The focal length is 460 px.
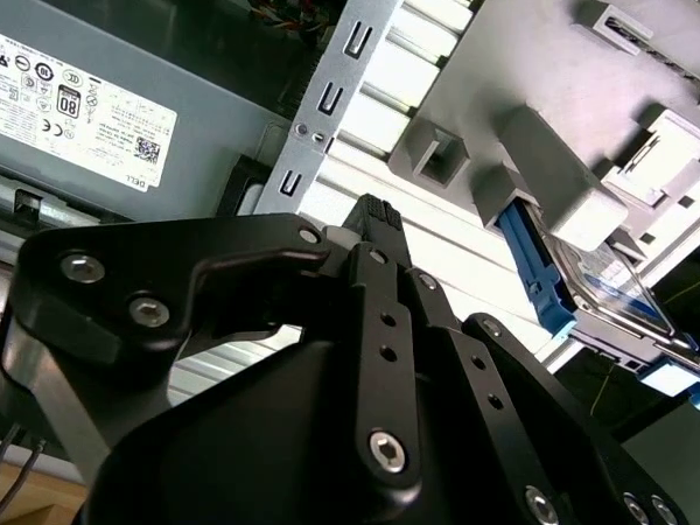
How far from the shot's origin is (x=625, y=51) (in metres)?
0.287

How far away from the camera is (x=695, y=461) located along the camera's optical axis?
5.017ft

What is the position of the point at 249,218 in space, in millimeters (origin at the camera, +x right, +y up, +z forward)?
(-24, 10, 109)

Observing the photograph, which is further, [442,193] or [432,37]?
[442,193]

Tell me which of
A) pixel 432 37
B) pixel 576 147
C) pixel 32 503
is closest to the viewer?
pixel 432 37

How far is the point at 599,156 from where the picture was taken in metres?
0.344

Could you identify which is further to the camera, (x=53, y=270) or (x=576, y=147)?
(x=576, y=147)

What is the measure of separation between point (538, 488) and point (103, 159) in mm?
204

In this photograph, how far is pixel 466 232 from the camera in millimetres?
397

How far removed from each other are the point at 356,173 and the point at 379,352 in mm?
298

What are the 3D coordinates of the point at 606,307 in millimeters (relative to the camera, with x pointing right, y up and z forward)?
(140, -25, 253)

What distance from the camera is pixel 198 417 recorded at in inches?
2.56

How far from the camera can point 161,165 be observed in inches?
7.83

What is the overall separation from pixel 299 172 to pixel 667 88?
284 mm

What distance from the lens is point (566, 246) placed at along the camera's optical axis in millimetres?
296

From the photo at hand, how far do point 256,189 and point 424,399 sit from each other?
12.7 centimetres

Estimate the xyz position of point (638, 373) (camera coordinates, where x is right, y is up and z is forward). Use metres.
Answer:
(0.167, -0.064, 0.266)

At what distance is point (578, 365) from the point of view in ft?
5.181

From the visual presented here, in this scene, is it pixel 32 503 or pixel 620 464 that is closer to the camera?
pixel 620 464

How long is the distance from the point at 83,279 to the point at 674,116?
0.372m

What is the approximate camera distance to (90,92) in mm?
182

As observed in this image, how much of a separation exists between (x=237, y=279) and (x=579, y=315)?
20.5 centimetres

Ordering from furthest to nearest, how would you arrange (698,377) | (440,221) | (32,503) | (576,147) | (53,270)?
1. (32,503)
2. (440,221)
3. (576,147)
4. (698,377)
5. (53,270)
